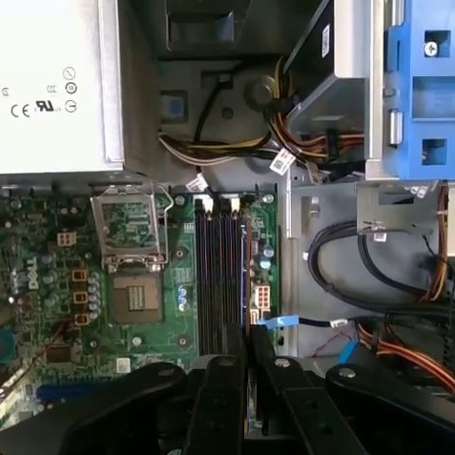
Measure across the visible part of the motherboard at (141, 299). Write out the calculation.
Actual size: about 22.1 cm
Opposite edges: (14, 310), (279, 288)
Size in pixels = sqrt((279 - 14)^2 + (310 - 288)^2) = 266 px
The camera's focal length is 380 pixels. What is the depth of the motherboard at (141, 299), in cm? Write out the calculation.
Depth = focal length * actual size / size in pixels = 380 * 22.1 / 266 = 31.6 cm
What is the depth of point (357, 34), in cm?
15.8
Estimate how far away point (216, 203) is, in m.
0.297
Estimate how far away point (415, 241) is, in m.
0.329
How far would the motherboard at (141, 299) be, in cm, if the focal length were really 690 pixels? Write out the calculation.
Depth = focal length * actual size / size in pixels = 690 * 22.1 / 266 = 57.3 cm
